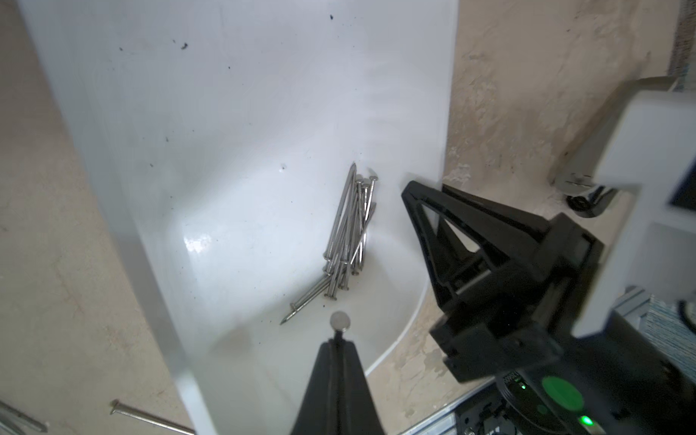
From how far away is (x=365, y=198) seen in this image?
0.216 meters

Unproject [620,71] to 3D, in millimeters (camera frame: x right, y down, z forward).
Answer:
(306, -154, 288)

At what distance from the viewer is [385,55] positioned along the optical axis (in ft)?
0.581

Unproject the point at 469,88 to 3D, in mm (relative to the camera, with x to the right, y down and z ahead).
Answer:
(108, -108, 226)

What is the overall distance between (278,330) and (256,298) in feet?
0.104

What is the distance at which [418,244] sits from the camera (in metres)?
0.199

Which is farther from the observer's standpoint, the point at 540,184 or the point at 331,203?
the point at 540,184

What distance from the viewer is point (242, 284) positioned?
0.196 m

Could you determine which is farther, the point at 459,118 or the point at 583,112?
the point at 583,112

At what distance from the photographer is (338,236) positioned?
21.8cm

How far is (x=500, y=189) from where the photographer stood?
10.74 inches

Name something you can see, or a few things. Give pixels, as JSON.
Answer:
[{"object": "single nail", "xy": [339, 320]}]

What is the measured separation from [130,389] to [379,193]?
243 mm

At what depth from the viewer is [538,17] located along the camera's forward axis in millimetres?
231

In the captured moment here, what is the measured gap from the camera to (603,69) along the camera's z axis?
278 mm

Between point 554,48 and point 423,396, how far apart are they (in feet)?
1.268

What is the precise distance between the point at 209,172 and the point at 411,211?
0.138 m

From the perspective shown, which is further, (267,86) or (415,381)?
(415,381)
